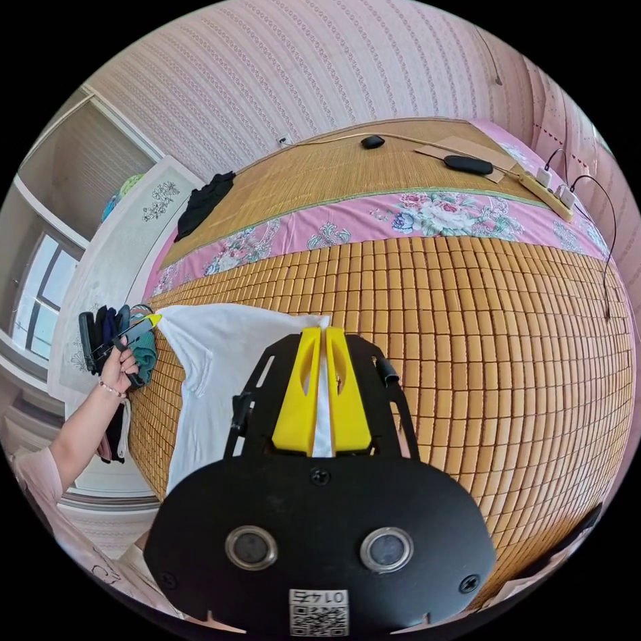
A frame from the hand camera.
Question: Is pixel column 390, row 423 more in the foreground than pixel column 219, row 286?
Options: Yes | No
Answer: Yes

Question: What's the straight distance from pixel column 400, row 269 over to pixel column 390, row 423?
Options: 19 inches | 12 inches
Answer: 12 inches

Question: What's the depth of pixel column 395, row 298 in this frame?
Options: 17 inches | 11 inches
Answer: 11 inches

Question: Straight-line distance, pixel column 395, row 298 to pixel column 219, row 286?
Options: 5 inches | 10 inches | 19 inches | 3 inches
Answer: 19 inches

